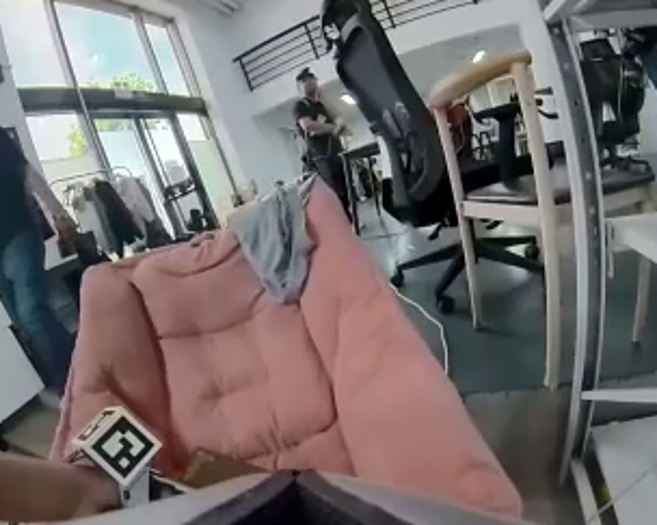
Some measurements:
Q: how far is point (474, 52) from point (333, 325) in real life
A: 23.2 ft
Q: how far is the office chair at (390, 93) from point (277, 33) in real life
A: 20.5 ft
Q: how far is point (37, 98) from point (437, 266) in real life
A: 14.0 ft
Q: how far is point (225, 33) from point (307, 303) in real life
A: 24.8 ft
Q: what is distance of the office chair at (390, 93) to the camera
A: 3.4 ft
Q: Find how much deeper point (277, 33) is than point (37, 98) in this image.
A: 10.3 ft
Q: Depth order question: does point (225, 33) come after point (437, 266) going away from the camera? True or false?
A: true
